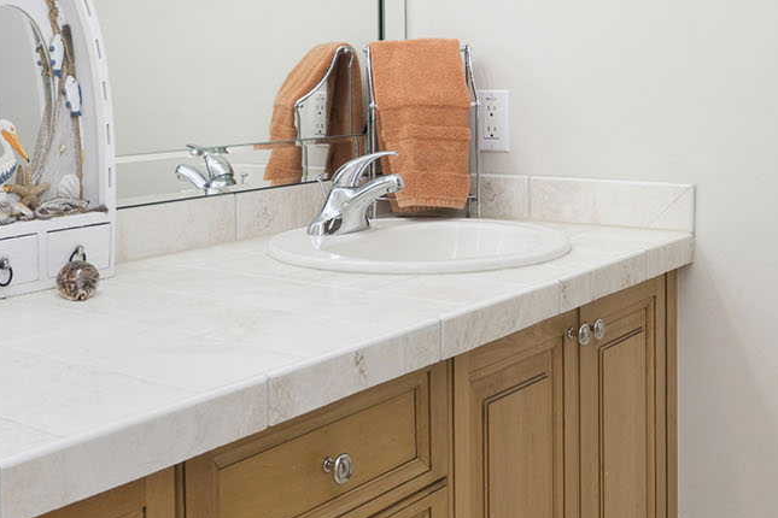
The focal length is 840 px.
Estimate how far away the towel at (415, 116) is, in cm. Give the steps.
Edge pixels: (418, 38), (433, 212)
Actual size ≈ 31.9 cm
Size in the image = √((433 − 418)² + (212 − 38)²) = 175 px
Distance = focal length × actual size ÷ size in the image = 840 × 31.9 ÷ 175 = 153.1 cm
